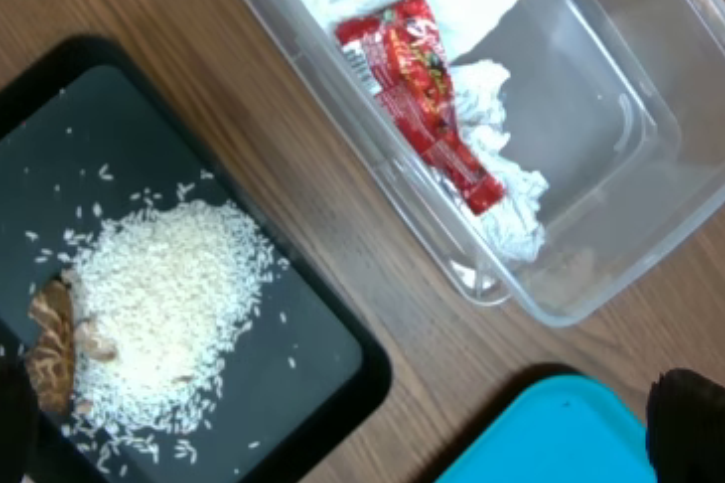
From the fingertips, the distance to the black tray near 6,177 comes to 34.6 cm.
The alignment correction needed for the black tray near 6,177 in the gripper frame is 20.0 cm to the left and 9.9 cm down.
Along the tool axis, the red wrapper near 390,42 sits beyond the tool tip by 30.0 cm.
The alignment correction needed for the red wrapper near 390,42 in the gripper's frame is 2.5 cm to the right and 2.8 cm down.
